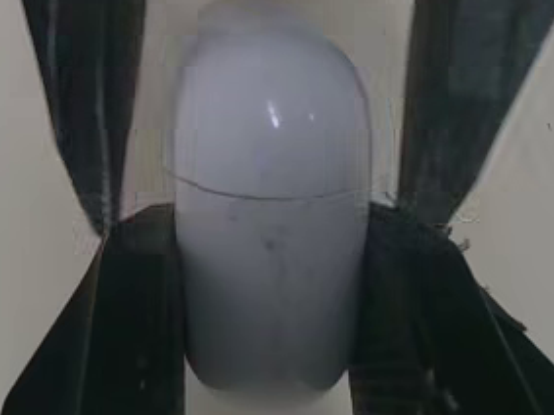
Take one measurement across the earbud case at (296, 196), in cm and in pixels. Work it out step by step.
Real size ≈ 2.0 cm
Edges: (175, 196), (369, 196)
Size in pixels = 369 − 175 = 194 px
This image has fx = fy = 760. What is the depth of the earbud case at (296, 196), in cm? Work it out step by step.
Distance = focal length × real size ÷ size in pixels = 760 × 2.0 ÷ 194 = 7.8 cm
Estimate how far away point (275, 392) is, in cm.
7.8
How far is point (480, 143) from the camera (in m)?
0.09
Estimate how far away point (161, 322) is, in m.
0.07
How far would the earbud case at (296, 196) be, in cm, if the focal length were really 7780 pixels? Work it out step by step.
Distance = focal length × real size ÷ size in pixels = 7780 × 2.0 ÷ 194 = 80.2 cm
